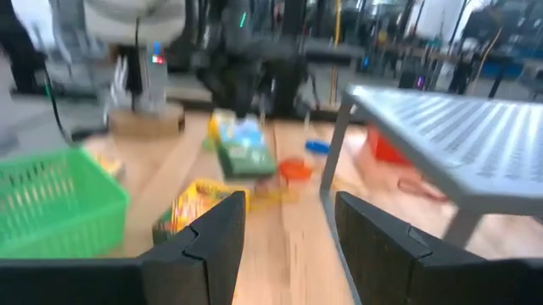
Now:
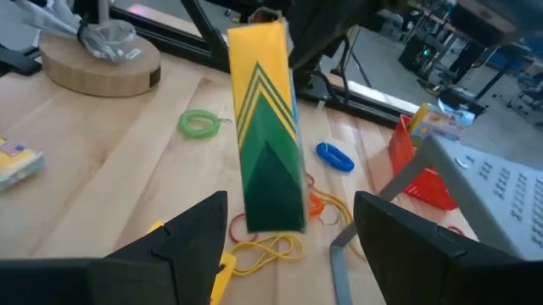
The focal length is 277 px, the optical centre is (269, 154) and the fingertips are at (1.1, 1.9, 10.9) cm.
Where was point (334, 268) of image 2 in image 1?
[324, 201]
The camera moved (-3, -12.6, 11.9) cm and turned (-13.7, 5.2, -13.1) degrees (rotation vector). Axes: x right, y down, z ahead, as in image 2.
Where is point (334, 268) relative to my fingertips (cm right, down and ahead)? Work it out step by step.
In image 1: (324, 201)
Lens distortion: small
With the camera's turn undone = (324, 201) rotated by (13.7, -5.2, 13.1) degrees = (293, 143)
Parallax in y = 143 - 268 = -125 px
Pixels from centre = 143 - 154 = -11 px
Depth = (focal length · move down - pixels from centre · move ahead) / parallax = (277 · (-12.6) - (-11) · 11.9) / (-125) = (-3490.2 - (-130.9)) / (-125) = -3359.3 / (-125) = 26.9 cm
Right of the camera ≈ 6.4 cm
Down from the camera ≈ 11.2 cm
From the fingertips = (right, down, depth) - fingertips = (6.4, 11.2, 26.9) - (1.1, 1.9, 10.9) = (5.3, 9.3, 16.0) cm
Between the fingers? no
